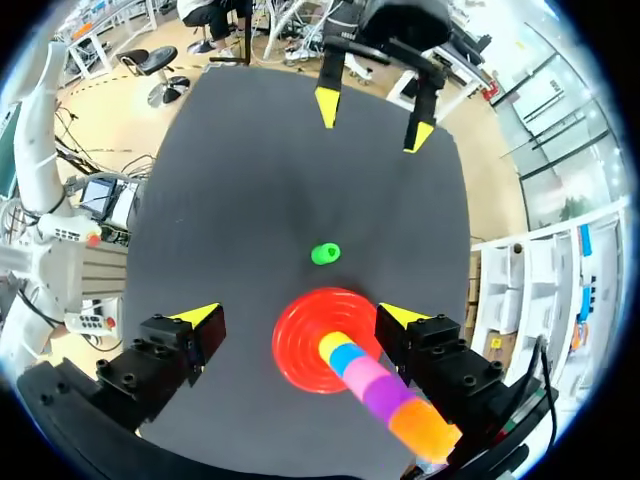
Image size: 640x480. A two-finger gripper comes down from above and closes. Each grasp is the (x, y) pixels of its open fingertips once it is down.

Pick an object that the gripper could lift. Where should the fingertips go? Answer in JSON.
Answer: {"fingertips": [[319, 238], [328, 269]]}

